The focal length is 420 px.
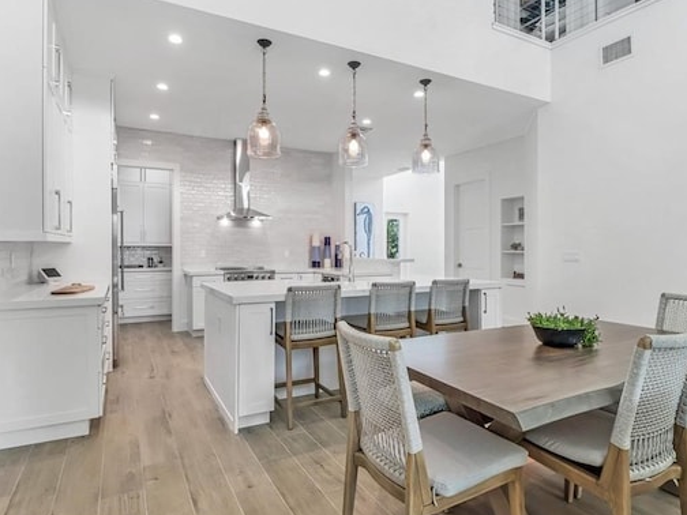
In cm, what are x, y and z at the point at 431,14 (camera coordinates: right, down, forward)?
(80, -222, 378)

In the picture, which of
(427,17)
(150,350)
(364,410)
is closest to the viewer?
(364,410)

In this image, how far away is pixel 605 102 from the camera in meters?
4.14

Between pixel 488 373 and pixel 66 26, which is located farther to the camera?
pixel 66 26

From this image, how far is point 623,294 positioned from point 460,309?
1878 mm

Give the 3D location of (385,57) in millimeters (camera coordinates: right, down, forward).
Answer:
(356, -1707, 3549)

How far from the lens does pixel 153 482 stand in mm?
2133

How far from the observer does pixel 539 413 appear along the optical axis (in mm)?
1235

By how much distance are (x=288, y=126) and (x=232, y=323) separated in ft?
12.1

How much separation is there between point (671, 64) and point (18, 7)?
495 cm

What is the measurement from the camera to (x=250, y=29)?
3091mm

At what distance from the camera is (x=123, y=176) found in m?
6.22

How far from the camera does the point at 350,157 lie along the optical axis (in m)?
3.57

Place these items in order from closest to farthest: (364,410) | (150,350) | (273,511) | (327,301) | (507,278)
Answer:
1. (364,410)
2. (273,511)
3. (327,301)
4. (150,350)
5. (507,278)

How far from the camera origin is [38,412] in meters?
2.49

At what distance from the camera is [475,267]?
6867 mm

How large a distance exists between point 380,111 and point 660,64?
8.92 feet

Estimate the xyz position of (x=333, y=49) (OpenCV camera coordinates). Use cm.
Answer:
(-8, -170, 340)

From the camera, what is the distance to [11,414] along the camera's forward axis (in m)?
2.43

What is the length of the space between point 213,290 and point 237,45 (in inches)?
77.8

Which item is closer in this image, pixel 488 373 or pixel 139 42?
pixel 488 373

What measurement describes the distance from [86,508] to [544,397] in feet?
6.64

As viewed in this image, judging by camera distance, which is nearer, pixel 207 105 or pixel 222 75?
pixel 222 75
